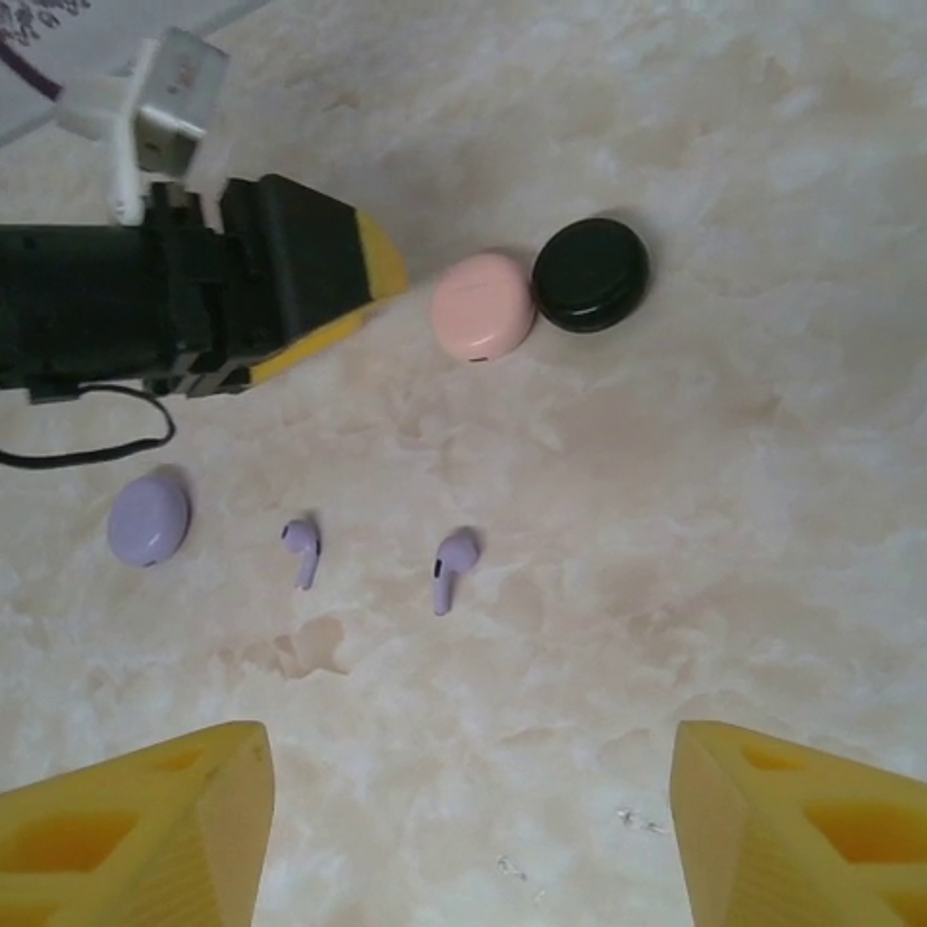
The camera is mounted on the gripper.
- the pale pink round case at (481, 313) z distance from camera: 33cm
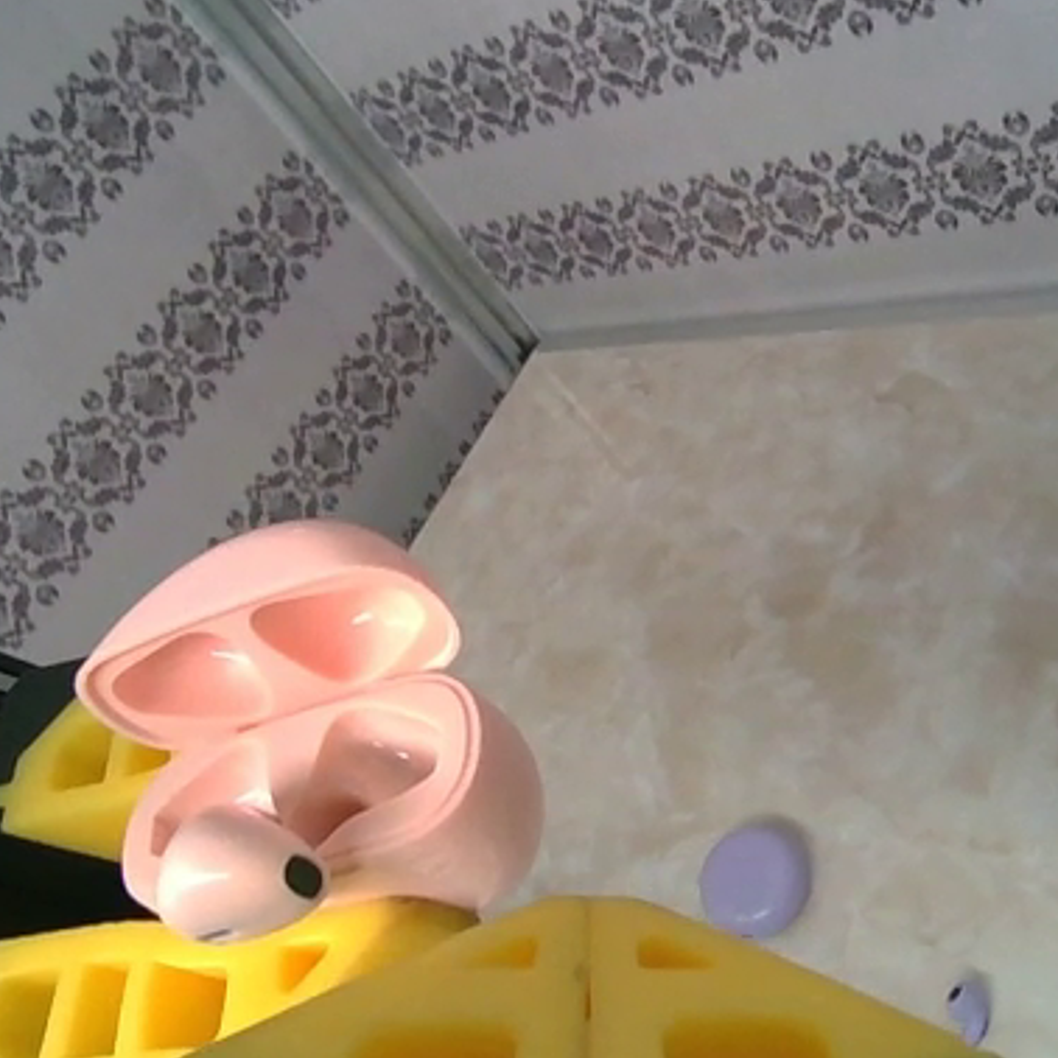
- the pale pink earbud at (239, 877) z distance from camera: 11cm
